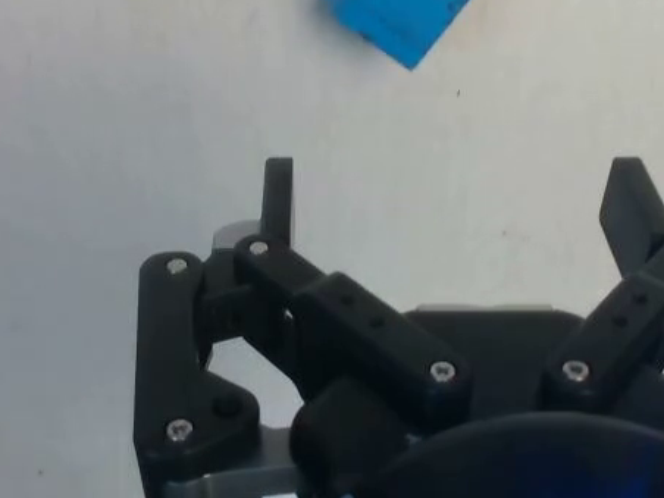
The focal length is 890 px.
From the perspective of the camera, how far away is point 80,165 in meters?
0.517

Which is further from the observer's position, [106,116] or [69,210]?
[69,210]

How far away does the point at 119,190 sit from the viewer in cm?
52.9

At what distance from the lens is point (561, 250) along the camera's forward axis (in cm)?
58.1

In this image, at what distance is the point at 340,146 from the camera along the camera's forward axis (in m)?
0.523

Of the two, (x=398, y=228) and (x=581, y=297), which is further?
(x=581, y=297)

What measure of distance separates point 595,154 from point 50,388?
0.392 m

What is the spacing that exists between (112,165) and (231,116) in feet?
0.247

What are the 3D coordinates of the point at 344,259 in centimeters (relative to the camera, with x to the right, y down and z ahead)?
(0.8, 0.7, 57.1)

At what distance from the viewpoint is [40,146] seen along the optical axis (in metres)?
0.509

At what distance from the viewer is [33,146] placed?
508mm

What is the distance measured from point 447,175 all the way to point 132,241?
19.6 centimetres

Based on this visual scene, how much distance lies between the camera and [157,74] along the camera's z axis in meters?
0.489

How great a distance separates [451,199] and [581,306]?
0.133m

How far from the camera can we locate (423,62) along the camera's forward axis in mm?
497

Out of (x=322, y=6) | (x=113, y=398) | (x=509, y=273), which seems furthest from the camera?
(x=113, y=398)

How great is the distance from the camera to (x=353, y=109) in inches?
20.06

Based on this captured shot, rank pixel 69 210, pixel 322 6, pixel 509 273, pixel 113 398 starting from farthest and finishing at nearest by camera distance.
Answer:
pixel 113 398, pixel 509 273, pixel 69 210, pixel 322 6

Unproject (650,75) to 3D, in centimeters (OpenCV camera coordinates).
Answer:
(17.9, -9.7, 51.2)

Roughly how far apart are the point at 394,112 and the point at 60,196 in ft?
0.656

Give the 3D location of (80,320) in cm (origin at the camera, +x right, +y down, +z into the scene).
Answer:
(-16.4, 4.7, 58.5)

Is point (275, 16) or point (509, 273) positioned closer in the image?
point (275, 16)

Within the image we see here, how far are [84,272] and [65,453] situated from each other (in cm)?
17.2
